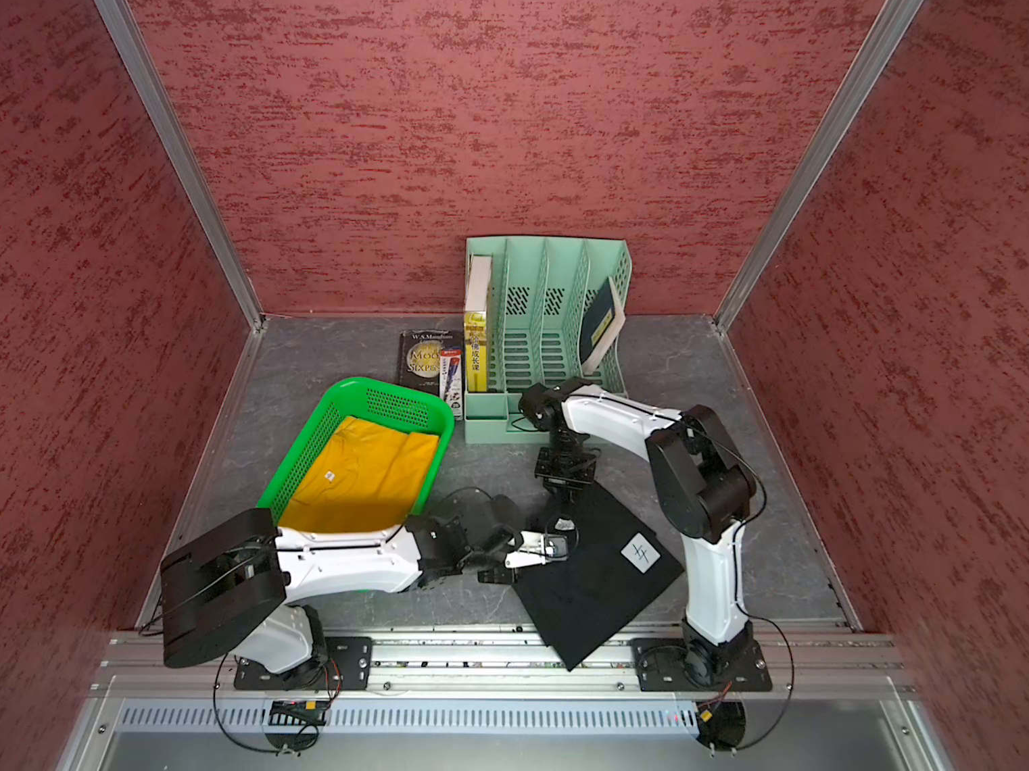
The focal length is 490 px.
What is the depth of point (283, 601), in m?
0.428
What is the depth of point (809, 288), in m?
0.971
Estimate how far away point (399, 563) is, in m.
0.552
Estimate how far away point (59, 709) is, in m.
0.677
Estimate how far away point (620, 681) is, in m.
0.743
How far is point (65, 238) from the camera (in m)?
0.679
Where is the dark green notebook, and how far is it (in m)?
(603, 318), 1.027 m
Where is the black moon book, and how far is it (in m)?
(420, 349), 1.140 m
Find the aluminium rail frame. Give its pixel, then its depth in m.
(482, 699), 0.745 m
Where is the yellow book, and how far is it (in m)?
(476, 309), 0.864 m
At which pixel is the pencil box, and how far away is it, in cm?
(451, 361), 109.3 cm
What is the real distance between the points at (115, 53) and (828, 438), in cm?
139.4
